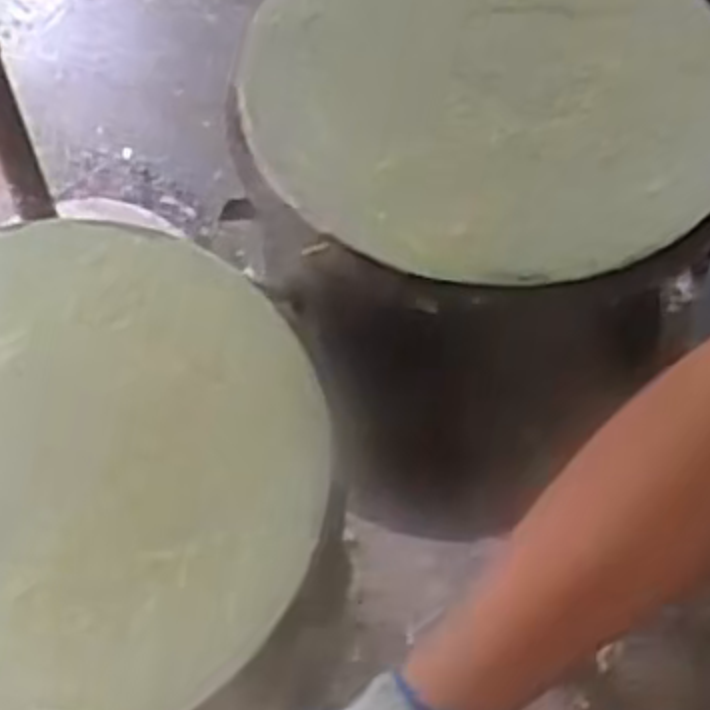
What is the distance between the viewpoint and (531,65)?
895 millimetres

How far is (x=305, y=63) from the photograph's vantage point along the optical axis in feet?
2.902

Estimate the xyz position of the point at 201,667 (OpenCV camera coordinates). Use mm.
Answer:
(-92, 185, 658)

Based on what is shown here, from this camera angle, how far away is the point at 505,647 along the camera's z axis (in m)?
0.513

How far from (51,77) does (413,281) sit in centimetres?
150.4

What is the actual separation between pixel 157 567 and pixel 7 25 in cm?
174.3

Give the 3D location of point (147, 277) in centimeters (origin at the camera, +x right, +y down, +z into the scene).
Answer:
(-15.0, -5.6, 80.0)

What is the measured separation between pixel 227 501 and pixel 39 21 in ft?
5.587

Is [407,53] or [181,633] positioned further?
[407,53]

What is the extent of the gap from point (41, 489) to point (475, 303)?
324mm

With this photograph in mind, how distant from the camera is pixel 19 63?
2.103 meters

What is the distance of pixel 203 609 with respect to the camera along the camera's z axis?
0.675m

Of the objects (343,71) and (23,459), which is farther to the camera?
(343,71)

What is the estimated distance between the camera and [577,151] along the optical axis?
2.786 ft

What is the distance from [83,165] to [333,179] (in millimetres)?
1252

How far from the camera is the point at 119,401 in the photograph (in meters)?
0.743

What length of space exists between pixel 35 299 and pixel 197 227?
113.1 cm

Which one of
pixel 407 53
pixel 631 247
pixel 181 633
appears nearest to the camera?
pixel 181 633

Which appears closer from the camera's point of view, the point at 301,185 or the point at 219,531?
the point at 219,531

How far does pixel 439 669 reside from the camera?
0.524 m

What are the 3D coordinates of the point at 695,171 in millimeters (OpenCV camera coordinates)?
(252, -136, 847)

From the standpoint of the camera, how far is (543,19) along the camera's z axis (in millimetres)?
923

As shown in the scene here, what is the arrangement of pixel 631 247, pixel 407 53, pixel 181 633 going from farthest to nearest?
pixel 407 53 → pixel 631 247 → pixel 181 633
